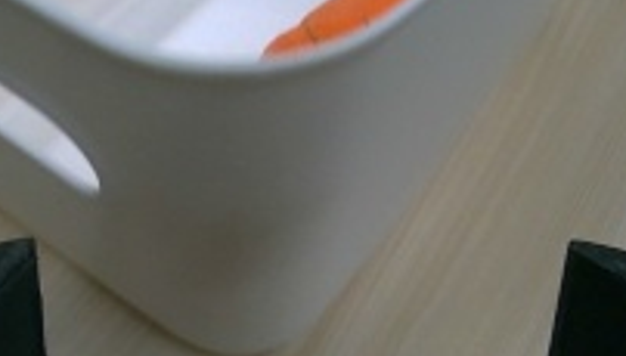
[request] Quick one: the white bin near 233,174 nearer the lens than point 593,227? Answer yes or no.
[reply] Yes.
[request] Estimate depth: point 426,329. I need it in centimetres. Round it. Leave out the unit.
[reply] 24
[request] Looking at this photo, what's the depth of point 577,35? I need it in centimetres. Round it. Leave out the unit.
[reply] 33
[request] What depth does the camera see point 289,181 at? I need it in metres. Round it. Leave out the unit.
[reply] 0.14
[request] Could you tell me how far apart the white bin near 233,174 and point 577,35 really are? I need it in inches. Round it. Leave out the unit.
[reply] 10
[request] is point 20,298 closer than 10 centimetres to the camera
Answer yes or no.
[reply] Yes.
